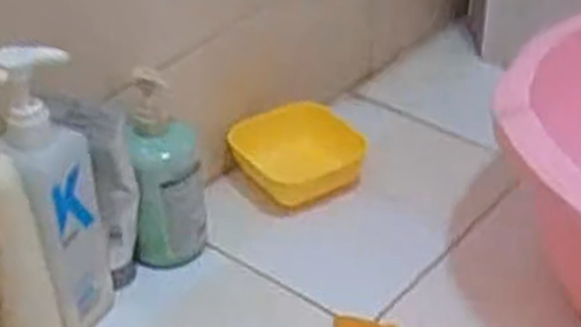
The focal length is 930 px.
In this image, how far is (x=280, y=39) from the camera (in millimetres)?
1238

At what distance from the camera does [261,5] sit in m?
1.18

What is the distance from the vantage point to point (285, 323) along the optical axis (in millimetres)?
772

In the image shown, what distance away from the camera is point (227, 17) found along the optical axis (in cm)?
119.7

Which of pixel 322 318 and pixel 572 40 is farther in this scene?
pixel 572 40

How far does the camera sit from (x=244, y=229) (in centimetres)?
91.7

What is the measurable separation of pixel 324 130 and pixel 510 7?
57.3 cm

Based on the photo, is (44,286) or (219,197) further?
(219,197)

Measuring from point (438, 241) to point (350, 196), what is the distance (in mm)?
98

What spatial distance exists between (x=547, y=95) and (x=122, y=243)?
1.451 feet

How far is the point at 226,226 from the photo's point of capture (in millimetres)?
919

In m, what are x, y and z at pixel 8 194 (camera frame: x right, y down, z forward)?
(-0.196, 0.022, 0.658)

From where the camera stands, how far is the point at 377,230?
0.91 meters

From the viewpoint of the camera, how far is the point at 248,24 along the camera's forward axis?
1.21 m

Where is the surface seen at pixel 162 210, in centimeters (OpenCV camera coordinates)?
(-10.8, 4.0, 79.8)

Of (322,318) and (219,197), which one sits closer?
(322,318)

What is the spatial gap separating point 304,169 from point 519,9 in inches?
24.94

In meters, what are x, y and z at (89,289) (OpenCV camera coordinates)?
(-0.164, 0.103, 0.769)

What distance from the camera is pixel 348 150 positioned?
3.006ft

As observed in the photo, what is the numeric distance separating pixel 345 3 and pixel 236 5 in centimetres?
14.0

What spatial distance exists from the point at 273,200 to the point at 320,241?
63mm
